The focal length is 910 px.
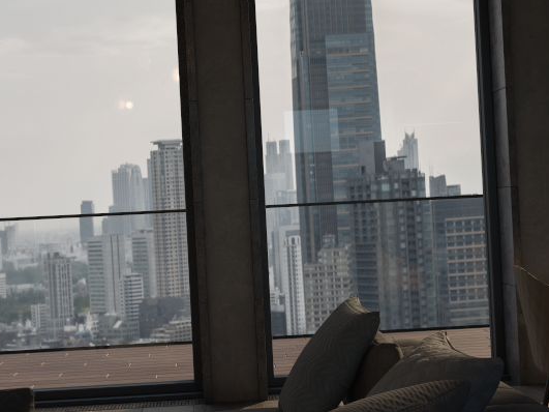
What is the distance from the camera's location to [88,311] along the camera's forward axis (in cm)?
566

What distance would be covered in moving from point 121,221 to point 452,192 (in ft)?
6.89

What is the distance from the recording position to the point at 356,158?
580 centimetres

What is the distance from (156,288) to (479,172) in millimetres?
2172

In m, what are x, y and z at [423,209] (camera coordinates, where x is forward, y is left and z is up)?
(5.83, -0.94, -0.02)

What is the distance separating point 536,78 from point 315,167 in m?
1.44

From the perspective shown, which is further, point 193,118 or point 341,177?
point 341,177

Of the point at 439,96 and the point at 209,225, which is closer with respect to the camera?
the point at 209,225

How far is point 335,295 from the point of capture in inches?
227

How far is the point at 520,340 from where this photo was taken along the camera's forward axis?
5553 mm

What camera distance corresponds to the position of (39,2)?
223 inches

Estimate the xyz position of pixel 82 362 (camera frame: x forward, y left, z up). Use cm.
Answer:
(566, 120, -98)

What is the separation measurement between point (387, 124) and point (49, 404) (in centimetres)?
272

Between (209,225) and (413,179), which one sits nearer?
(209,225)

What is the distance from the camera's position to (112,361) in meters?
5.67

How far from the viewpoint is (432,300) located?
5.82 meters

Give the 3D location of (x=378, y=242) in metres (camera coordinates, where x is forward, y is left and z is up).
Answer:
(5.80, -0.66, -0.23)

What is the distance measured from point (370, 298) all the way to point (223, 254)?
1014mm

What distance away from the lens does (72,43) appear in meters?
5.68

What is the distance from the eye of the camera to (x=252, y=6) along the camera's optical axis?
573 cm

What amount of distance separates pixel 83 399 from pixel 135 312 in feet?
2.03
